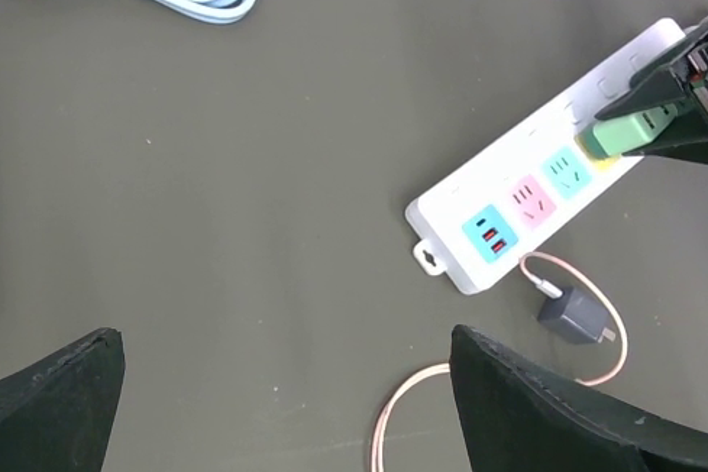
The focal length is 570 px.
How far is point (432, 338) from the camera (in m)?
0.40
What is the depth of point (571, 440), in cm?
8.3
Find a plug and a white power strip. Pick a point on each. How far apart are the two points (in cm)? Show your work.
Plug: pixel (574, 314), depth: about 39.6 cm
White power strip: pixel (503, 203), depth: about 40.0 cm
Offset in the image plane: about 9.3 cm
Depth offset = 40.0 - 39.6 = 0.4 cm
Total distance = sqrt(offset in the image plane^2 + depth offset^2) = sqrt(9.3^2 + 0.4^2) = 9.3 cm
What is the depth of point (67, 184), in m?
0.37
